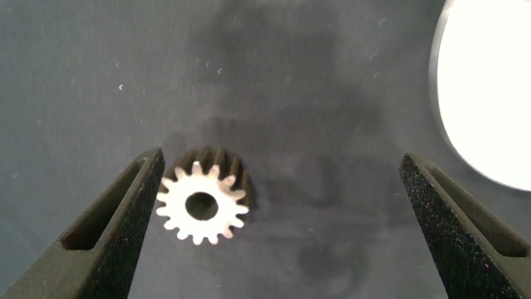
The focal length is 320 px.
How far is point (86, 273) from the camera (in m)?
0.069
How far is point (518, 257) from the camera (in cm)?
7.6
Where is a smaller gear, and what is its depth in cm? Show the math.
Position in the image: (203, 194)
Opposite edges: (198, 244), (208, 148)
Size in the image = √((208 - 198)² + (244 - 148)²) = 97 px
Actual size ≈ 4.8 cm
Depth = focal length × actual size / size in the image = 320 × 4.8 / 97 = 15.8 cm
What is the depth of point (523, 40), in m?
0.140
